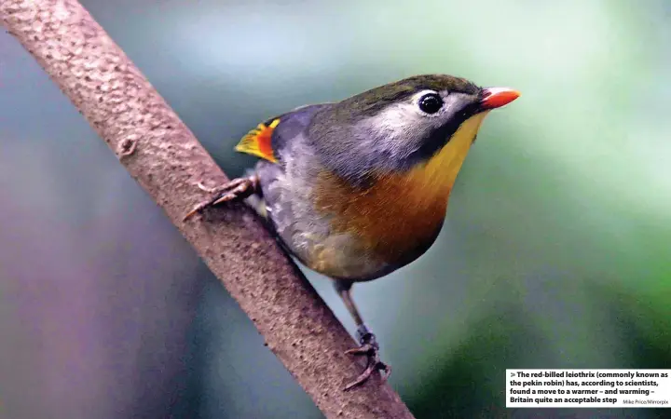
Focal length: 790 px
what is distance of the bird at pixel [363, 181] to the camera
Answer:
15.4 centimeters
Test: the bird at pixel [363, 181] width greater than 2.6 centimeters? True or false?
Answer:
true
